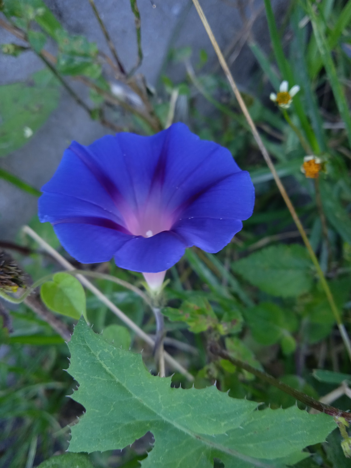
width (the serrated green leaf seen at (277,270)) - 2.3 centimeters
larger camera distance the serrated green leaf seen at (277,270) or the heart-shaped green leaf seen at (64,296) - the serrated green leaf
the heart-shaped green leaf seen at (64,296) - width - 1.4 centimeters
